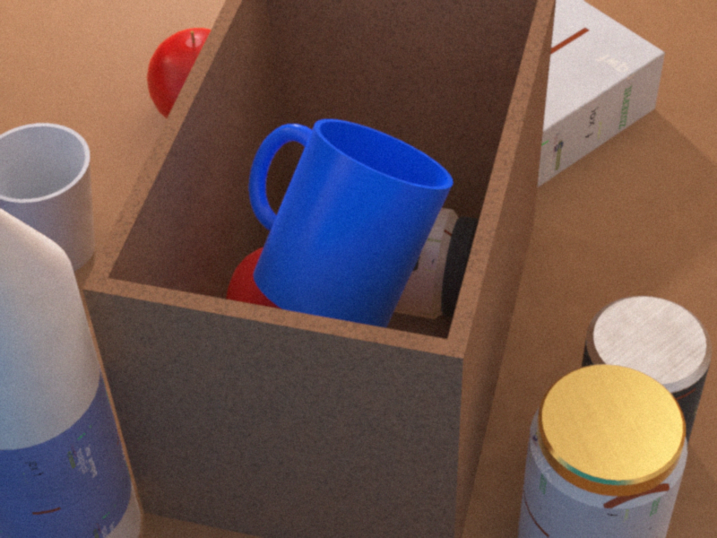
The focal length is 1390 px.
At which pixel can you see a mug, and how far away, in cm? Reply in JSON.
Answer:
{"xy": [345, 221], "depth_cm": 75.0}

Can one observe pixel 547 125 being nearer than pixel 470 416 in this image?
No

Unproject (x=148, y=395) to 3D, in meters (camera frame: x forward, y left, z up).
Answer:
(0.778, 0.118, -0.071)

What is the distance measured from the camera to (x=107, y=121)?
1.123 metres

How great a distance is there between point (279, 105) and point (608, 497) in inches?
15.53

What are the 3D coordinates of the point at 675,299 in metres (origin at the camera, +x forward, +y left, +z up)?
(0.986, -0.225, -0.021)

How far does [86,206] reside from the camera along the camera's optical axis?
3.224 ft

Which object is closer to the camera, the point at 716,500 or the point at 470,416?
the point at 470,416

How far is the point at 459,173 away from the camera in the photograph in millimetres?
1001

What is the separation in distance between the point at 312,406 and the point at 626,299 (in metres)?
0.220

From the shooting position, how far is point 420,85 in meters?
0.947

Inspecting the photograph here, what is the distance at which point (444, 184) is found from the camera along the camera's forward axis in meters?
0.785

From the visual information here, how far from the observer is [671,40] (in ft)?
3.840

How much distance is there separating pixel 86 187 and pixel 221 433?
261 mm

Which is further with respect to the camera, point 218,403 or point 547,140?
point 547,140

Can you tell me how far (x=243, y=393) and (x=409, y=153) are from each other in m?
0.174

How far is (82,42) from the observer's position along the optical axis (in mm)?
1189

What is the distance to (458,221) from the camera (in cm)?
93.9

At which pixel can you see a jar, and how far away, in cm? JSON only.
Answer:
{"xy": [603, 457], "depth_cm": 74.4}
